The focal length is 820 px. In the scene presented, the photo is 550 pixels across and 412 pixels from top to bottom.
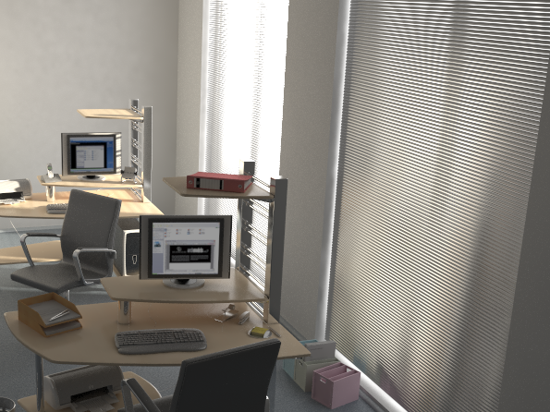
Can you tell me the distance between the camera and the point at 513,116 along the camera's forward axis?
13.3ft

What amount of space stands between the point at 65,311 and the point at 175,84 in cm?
486

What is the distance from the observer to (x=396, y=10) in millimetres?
4956

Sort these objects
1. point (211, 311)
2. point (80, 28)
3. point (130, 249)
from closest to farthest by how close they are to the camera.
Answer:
point (211, 311)
point (130, 249)
point (80, 28)

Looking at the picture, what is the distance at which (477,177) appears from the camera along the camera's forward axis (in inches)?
170

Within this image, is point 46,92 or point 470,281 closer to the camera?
point 470,281

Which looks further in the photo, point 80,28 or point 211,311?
point 80,28

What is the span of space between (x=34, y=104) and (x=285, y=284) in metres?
3.55

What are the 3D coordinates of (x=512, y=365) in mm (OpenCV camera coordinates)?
(1140, 770, 4034)

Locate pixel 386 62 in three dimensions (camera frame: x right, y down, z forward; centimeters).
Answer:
(67, -87, 507)

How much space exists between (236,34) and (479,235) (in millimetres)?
3741

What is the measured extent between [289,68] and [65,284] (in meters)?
2.30

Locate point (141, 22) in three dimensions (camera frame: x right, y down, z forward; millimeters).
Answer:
(-1392, -1916, 8545)

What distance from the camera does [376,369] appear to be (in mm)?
5365

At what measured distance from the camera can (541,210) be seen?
3.81 m

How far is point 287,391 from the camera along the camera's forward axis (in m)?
5.39

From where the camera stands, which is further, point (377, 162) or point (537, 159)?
point (377, 162)

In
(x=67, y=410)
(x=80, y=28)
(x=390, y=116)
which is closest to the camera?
(x=67, y=410)

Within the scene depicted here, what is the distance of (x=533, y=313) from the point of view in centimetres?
388

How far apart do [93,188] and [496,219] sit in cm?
551

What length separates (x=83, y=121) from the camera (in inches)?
337

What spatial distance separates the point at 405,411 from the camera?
5.12 m

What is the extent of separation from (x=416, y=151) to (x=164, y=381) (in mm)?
2222
